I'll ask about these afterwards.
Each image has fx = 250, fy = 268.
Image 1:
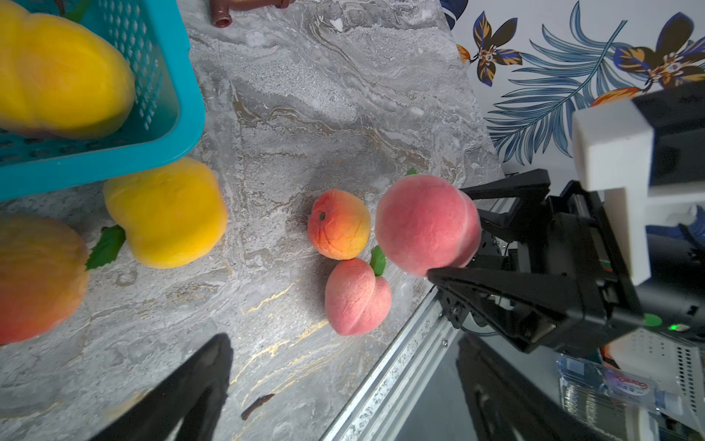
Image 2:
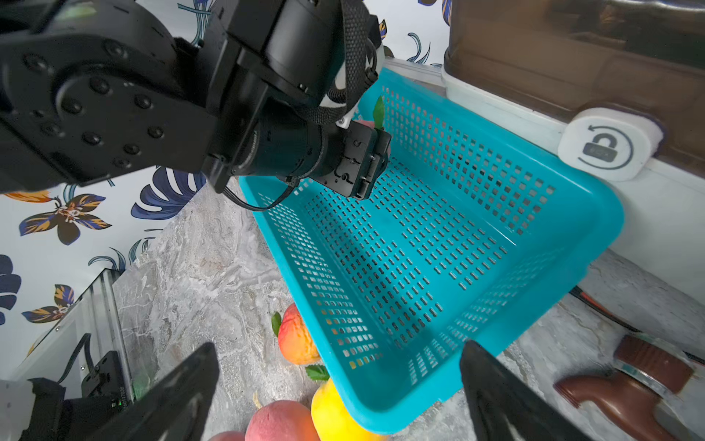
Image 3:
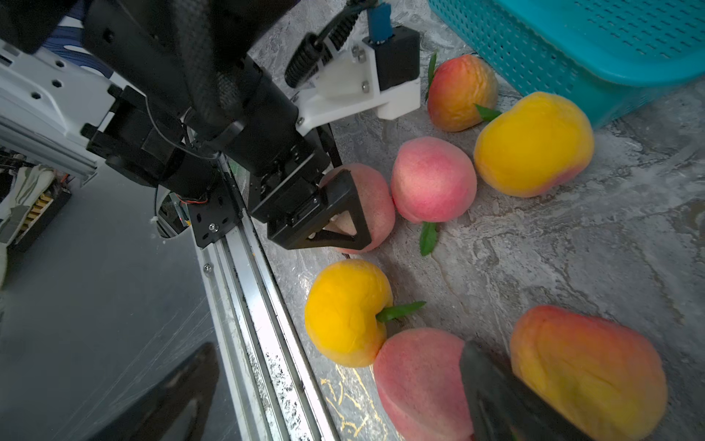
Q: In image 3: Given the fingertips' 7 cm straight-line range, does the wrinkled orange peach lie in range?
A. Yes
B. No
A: B
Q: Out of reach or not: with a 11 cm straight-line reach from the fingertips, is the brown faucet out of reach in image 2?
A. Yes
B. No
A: A
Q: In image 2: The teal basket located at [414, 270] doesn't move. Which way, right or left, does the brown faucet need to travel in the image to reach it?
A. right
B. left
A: B
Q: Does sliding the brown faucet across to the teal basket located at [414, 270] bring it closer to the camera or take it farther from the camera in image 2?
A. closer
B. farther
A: B
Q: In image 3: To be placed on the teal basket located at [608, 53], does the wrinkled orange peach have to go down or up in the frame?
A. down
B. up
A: B
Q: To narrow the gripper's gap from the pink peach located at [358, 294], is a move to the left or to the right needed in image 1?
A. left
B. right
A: B
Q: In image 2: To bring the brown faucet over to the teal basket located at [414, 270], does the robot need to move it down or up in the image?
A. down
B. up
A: B
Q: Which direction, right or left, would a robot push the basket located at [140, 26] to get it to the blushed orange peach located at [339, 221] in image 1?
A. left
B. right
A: B
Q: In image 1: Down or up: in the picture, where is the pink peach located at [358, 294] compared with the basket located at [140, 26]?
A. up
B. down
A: B
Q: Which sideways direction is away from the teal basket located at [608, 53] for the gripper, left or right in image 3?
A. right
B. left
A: B
